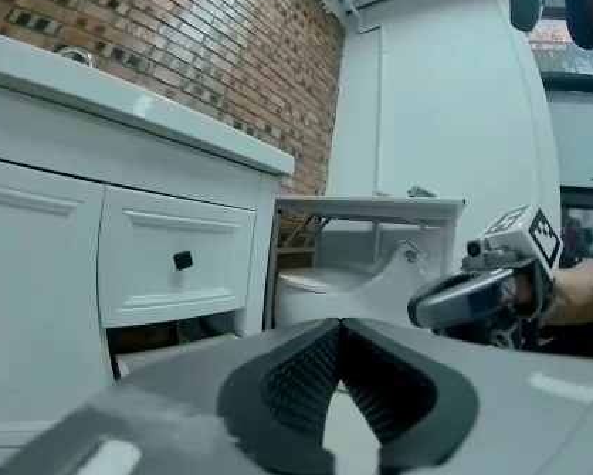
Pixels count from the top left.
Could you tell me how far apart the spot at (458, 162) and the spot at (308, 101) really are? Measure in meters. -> 0.982
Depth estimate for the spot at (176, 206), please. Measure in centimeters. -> 35.2
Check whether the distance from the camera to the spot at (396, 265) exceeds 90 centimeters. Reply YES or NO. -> NO
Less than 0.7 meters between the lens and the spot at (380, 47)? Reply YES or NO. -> NO
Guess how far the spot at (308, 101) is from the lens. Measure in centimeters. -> 119.4
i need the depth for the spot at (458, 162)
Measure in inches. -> 35.1
